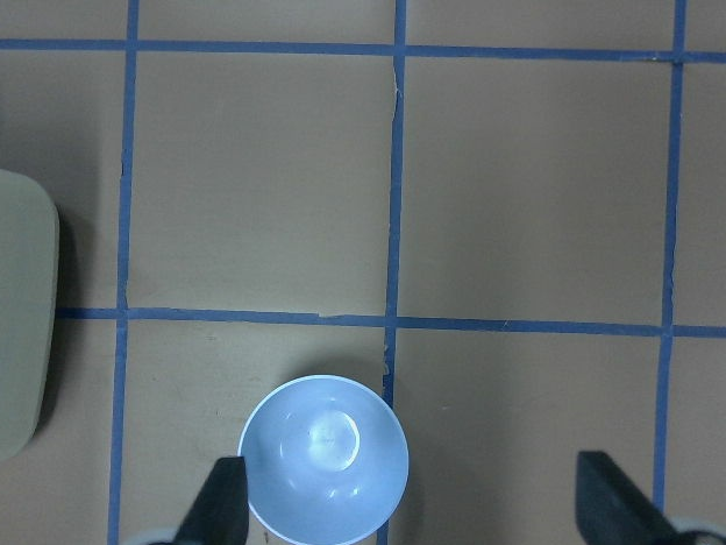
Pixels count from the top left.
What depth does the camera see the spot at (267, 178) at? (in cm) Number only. 48.1
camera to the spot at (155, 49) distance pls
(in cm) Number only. 48.5
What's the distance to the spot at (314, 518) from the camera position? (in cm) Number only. 45.0
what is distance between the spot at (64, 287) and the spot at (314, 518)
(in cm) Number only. 30.0
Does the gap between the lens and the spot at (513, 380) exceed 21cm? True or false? true
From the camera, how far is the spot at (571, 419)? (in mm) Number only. 471
